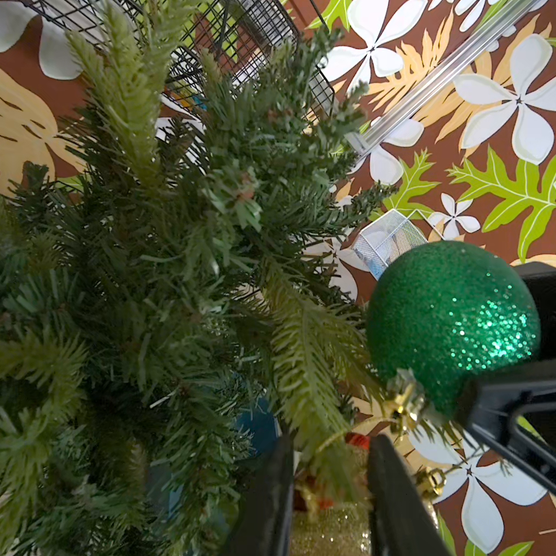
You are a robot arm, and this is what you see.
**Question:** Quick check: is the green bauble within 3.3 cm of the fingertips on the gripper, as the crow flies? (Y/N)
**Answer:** N

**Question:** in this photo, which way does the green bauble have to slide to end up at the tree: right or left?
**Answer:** left

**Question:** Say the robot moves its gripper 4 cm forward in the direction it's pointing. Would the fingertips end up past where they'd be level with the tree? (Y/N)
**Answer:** N

